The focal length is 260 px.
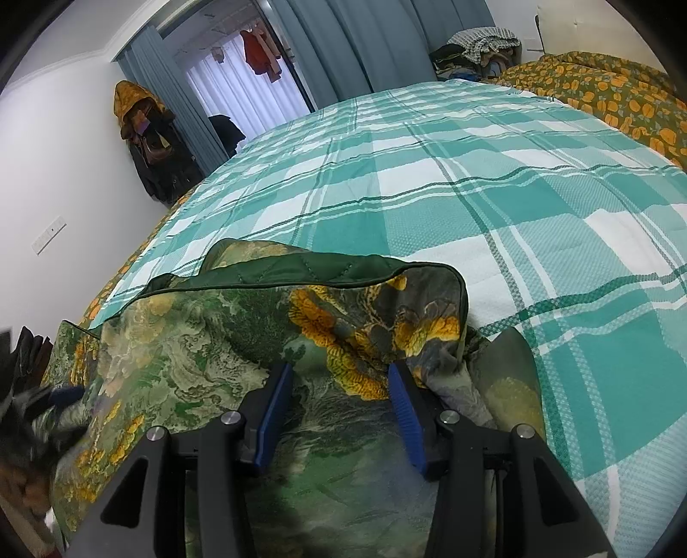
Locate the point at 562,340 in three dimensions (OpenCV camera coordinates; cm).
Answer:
(10.8, 2.1, 9.2)

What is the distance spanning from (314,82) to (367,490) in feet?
7.734

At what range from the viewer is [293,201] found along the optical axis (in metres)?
0.326

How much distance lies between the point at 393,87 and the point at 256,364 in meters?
2.176

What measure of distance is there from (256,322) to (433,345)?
0.087m

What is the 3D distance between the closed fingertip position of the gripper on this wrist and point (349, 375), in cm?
1.4

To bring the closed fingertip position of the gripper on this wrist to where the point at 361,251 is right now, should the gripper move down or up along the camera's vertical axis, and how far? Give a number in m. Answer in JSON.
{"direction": "up", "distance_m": 0.071}

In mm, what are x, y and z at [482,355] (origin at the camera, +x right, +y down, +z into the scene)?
(63, 25, 102)

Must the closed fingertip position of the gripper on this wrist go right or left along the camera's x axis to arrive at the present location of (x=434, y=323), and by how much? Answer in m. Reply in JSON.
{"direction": "right", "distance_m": 0.039}

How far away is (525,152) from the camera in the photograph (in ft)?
0.757

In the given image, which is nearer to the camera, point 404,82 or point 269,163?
point 269,163

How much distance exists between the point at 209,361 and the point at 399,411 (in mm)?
101

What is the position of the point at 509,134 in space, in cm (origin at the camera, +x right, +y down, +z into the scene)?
(26.3, -25.0, 28.3)

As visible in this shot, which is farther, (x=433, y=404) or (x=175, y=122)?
(x=175, y=122)

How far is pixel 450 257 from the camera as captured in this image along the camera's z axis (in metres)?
0.159

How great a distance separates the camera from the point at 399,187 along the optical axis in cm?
25.3

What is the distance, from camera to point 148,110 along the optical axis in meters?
1.319

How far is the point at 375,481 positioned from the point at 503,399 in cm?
5.9

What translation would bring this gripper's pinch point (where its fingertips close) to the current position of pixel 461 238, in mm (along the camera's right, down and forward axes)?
(85, -78, 39)

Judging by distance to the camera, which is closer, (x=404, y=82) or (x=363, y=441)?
(x=363, y=441)

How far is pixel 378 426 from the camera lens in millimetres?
98

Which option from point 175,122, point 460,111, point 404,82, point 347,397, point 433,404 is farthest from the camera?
point 175,122

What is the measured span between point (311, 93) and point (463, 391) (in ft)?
8.020

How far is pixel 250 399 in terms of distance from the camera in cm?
8.3

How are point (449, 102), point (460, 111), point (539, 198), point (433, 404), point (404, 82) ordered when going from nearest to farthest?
point (433, 404)
point (539, 198)
point (460, 111)
point (449, 102)
point (404, 82)

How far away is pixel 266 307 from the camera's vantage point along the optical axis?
0.131 metres

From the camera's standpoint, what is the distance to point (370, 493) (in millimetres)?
78
